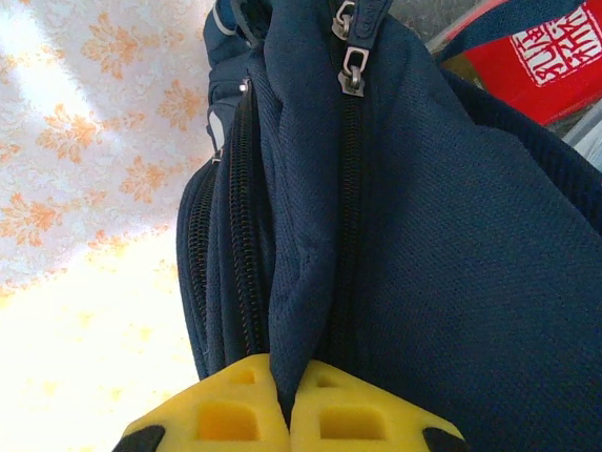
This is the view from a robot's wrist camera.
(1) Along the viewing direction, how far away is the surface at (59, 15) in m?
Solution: 0.353m
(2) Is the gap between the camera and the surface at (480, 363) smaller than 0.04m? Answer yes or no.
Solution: no
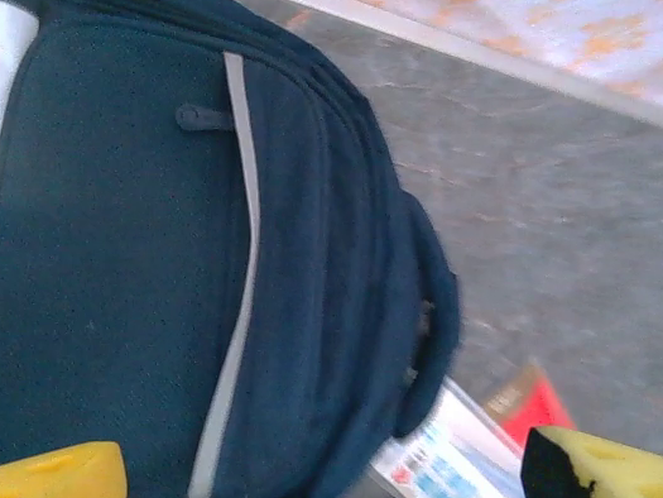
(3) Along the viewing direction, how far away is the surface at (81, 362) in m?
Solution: 0.217m
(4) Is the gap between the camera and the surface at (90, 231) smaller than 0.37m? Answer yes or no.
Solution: yes
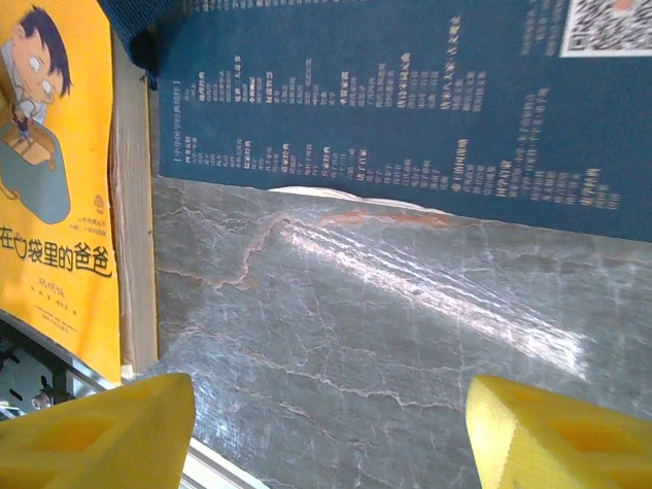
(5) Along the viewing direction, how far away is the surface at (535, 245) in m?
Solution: 0.139m
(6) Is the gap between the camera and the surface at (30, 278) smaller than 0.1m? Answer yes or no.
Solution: no
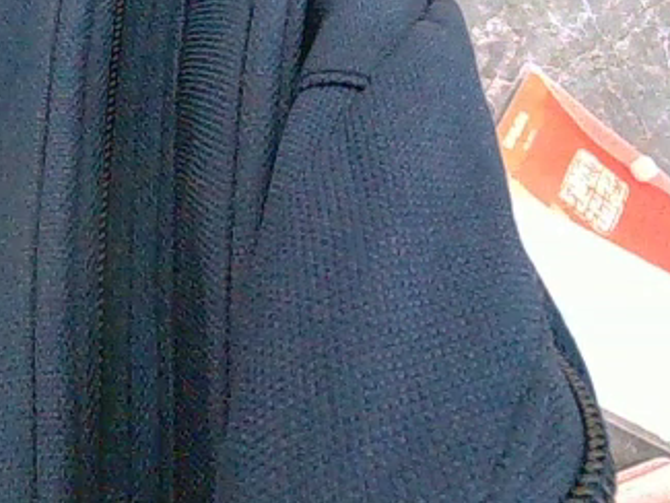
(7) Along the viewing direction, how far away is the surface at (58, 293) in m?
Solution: 0.093m
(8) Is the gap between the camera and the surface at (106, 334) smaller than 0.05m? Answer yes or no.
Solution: no
